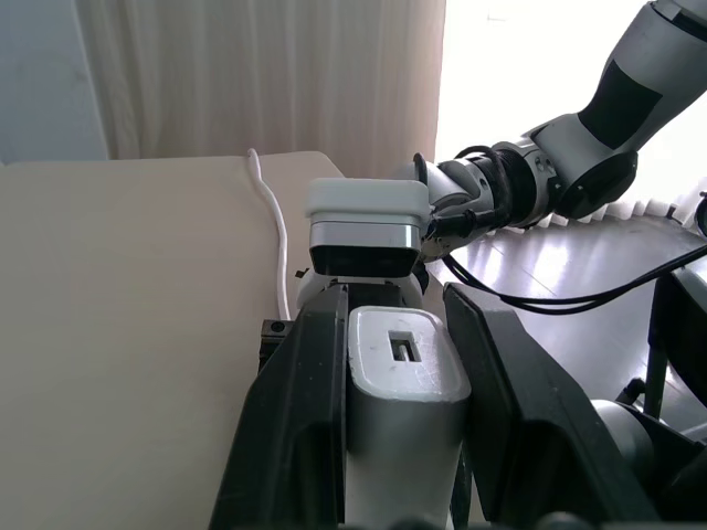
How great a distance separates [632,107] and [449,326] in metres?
0.259

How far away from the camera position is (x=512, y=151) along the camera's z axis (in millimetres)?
309

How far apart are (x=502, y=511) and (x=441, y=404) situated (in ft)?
0.062

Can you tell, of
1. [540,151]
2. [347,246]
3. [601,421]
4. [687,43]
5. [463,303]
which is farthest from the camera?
[540,151]

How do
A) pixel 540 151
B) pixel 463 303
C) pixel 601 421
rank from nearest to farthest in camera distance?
pixel 601 421 → pixel 463 303 → pixel 540 151

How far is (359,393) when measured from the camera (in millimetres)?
75

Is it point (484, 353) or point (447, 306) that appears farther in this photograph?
point (447, 306)

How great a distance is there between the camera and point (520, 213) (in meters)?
0.313

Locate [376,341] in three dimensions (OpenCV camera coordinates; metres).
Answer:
(0.005, 0.015, 0.087)

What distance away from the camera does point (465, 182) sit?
30.0cm

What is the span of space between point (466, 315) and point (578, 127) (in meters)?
0.272

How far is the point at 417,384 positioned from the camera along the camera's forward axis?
77 millimetres

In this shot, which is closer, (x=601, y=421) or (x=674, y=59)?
(x=601, y=421)

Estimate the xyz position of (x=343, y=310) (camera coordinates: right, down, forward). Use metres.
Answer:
(-0.002, 0.009, 0.090)

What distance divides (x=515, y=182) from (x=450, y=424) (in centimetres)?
26.5

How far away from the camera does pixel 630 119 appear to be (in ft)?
0.897

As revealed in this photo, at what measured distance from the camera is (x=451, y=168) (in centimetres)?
30.8

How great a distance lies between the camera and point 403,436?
0.076m

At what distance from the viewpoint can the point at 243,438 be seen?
0.061 metres

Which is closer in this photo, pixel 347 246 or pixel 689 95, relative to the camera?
pixel 347 246

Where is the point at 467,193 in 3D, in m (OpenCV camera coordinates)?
(0.078, -0.049, 0.295)

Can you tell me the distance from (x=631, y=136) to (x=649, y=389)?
609 mm

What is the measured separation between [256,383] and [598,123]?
0.304 metres
